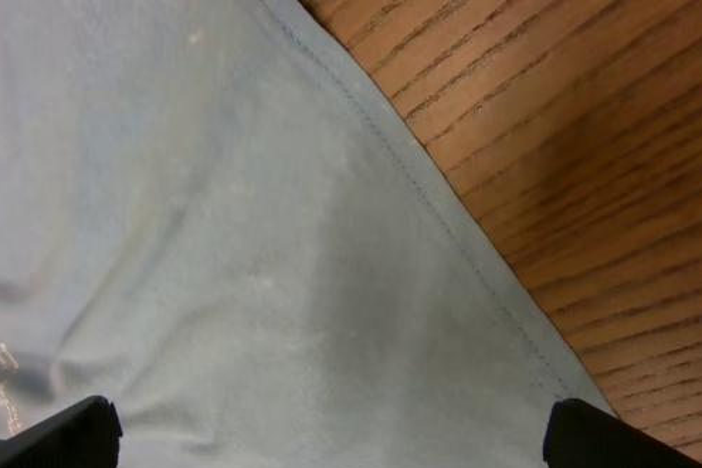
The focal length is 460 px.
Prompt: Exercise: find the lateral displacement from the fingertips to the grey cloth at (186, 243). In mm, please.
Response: Seen from the wrist camera, the grey cloth at (186, 243) is offset from the fingertips by 63 millimetres to the left.

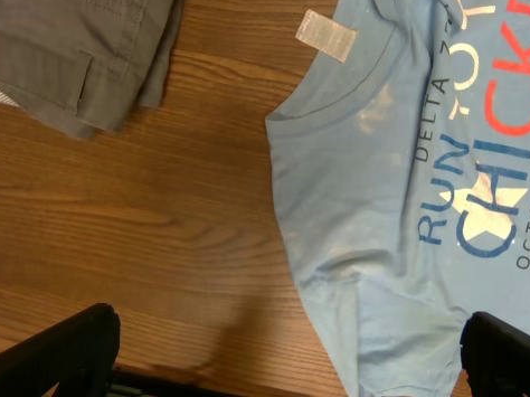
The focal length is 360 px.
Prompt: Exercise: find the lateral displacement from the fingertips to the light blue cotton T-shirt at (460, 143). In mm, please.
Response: Seen from the wrist camera, the light blue cotton T-shirt at (460, 143) is offset from the fingertips by 153 millimetres to the right.

